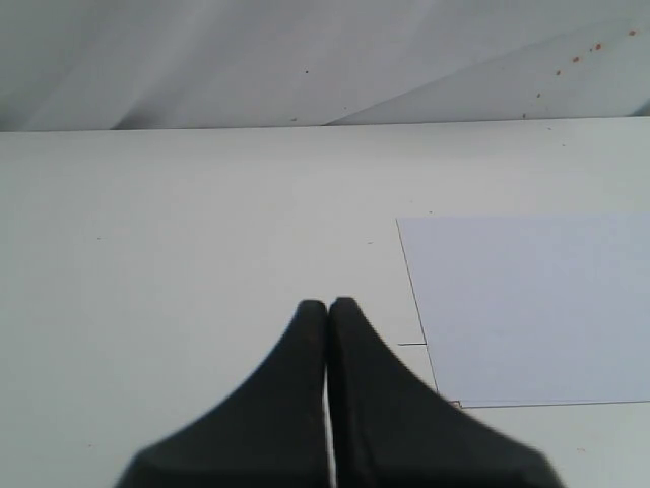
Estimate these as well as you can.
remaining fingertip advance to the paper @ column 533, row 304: 0.243 meters.
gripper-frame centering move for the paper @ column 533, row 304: Right 0.162 meters, down 0.126 meters.
